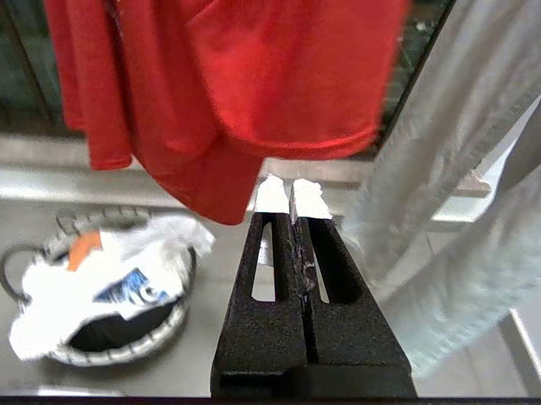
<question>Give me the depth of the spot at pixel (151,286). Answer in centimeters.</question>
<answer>80.6 cm</answer>
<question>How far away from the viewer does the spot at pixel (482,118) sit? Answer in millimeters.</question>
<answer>466 mm</answer>
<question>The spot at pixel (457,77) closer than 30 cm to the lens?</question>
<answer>no</answer>
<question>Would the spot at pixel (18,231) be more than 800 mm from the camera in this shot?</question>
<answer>yes</answer>
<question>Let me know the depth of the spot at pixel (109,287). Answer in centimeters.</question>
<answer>80.0 cm</answer>
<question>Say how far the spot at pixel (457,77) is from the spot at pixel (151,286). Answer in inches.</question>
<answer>27.6 in</answer>
